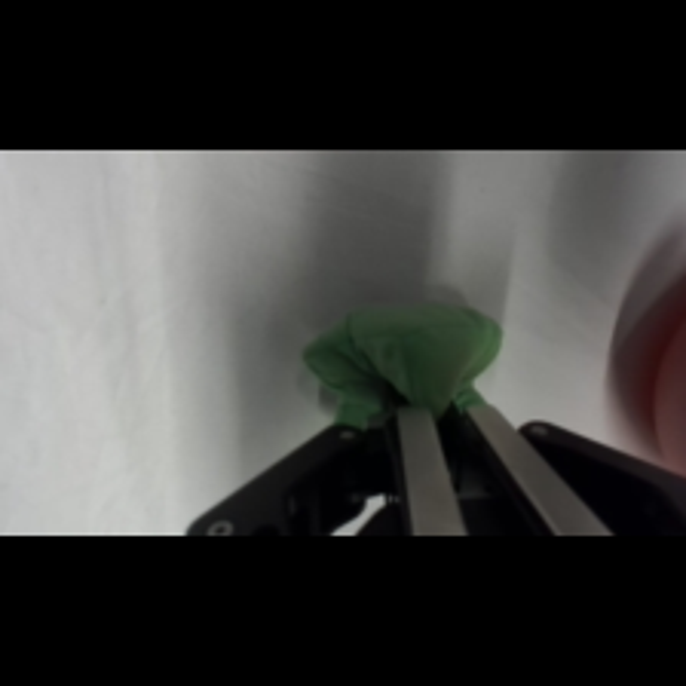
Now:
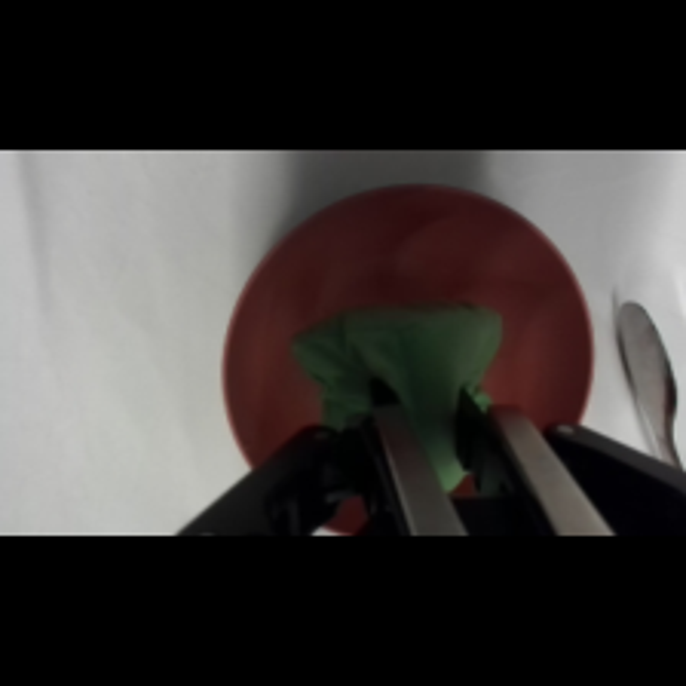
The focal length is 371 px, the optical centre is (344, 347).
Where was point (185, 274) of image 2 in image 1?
[561, 284]
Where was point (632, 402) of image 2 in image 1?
out of view
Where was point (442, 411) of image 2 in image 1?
moved
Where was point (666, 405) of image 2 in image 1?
out of view
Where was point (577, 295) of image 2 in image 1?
out of view
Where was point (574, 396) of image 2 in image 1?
out of view
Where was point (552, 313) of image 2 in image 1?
out of view
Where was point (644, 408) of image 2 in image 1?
out of view
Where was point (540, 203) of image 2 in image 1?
out of view
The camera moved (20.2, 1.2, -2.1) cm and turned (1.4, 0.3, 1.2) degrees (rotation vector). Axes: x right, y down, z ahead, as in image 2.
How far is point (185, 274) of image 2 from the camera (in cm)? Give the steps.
Same point in image 1: (561, 284)
Lens distortion: small
Corrected for the turn = (561, 284) rotated by (-1.4, -0.3, -1.2) degrees = (556, 289)
Shift in x = 556 - 185 = 371 px
Pixels from centre = 556 - 344 = 212 px
Depth = (focal length * move right - pixels from centre * move ahead) / shift = (371 * 20.2 - 212 * (-2.1)) / 371 = (7494.2 - (-445.2)) / 371 = 7939.4 / 371 = 21.4 cm
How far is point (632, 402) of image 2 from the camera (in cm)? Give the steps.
Same point in image 1: out of view, so can't triangulate
Depth ~ 24.9 cm
